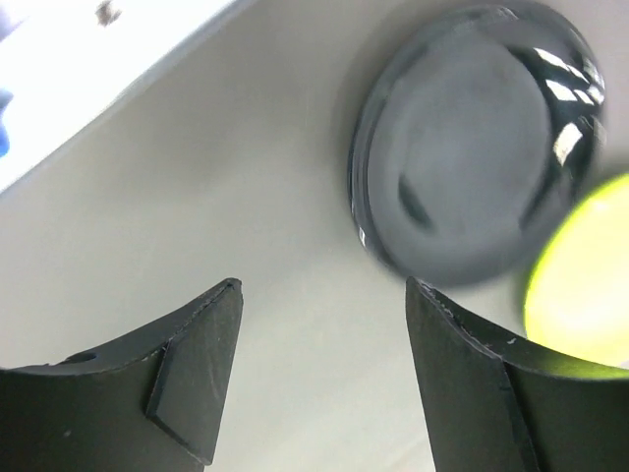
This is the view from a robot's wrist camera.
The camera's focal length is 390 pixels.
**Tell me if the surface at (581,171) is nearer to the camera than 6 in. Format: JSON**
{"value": false}

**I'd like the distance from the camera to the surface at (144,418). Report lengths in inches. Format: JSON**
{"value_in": 2.8}

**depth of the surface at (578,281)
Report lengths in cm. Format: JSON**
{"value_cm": 26.5}

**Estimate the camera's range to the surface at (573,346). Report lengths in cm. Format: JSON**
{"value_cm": 28.4}

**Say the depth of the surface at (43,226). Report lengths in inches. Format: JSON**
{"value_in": 6.5}

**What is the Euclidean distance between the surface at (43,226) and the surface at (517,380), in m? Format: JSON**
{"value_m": 0.187}

